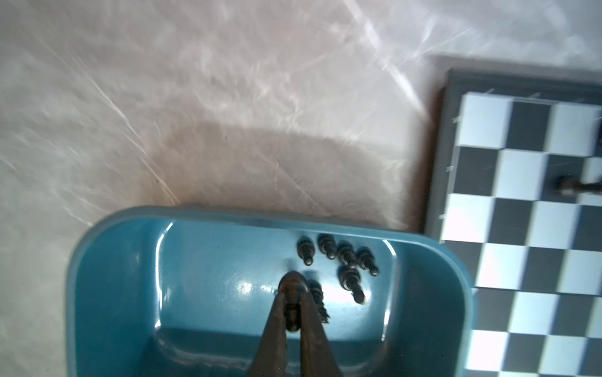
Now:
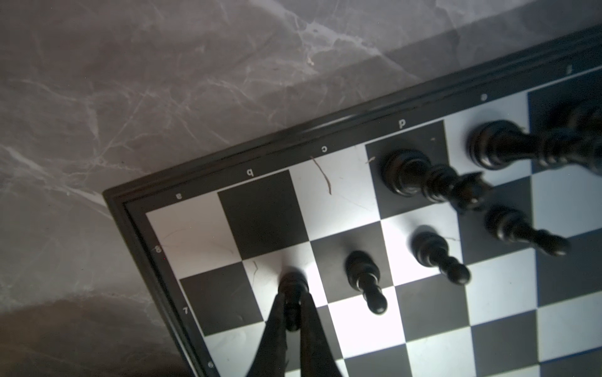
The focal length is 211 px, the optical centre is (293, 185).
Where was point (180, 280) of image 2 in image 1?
[459, 146]
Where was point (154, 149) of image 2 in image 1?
[455, 64]
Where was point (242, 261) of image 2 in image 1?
[504, 149]
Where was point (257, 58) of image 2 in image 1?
[539, 40]
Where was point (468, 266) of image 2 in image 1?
out of view
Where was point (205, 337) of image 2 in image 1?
[451, 194]
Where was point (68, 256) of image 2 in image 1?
[357, 108]
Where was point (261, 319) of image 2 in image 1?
[491, 196]
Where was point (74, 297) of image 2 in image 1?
[340, 140]
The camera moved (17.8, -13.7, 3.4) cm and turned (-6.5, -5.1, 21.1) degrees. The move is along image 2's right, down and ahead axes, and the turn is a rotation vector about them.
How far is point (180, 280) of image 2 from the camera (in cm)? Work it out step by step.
Same point in image 1: (459, 146)
Lens distortion: small
Without the rotation = (459, 146) rotated by (6.5, 5.1, -21.1) degrees = (466, 48)
Disparity in x = 466 - 180 = 286 px
Pixels from centre = 466 - 293 = 173 px
Depth = (focal length * move right - pixels from centre * move ahead) / disparity = (211 * 17.8 - 173 * 3.4) / 286 = (3755.8 - 588.2) / 286 = 3167.6 / 286 = 11.1 cm
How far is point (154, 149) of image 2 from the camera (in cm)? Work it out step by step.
Same point in image 1: (455, 64)
Lens distortion: small, but non-square pixels can throw off triangulation
Estimated depth: about 11.5 cm
